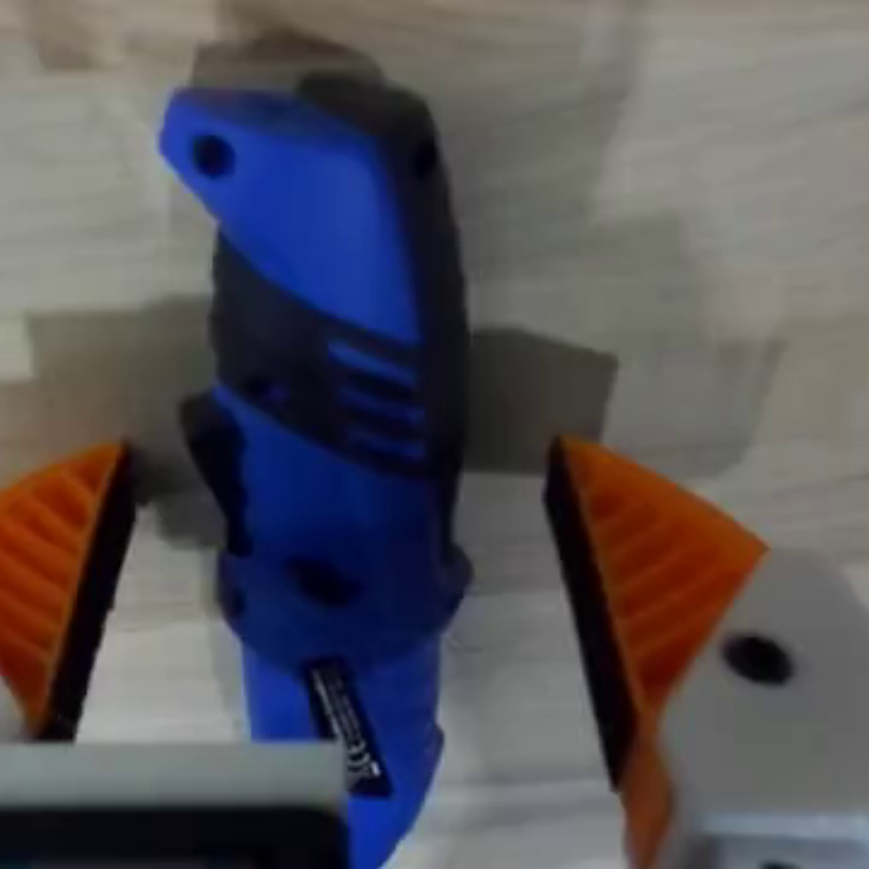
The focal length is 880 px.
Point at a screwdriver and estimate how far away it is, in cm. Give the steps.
Location: (329, 459)
Edge pixels: (195, 459), (467, 439)
Apparent size = √((467 - 195)² + (459 - 439)²) = 273 px
Physical size ≈ 5.2 cm
Depth = focal length · physical size / apparent size = 880 · 5.2 / 273 = 16.8 cm
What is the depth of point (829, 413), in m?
0.21
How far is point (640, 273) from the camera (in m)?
0.18
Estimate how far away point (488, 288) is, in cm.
18.4
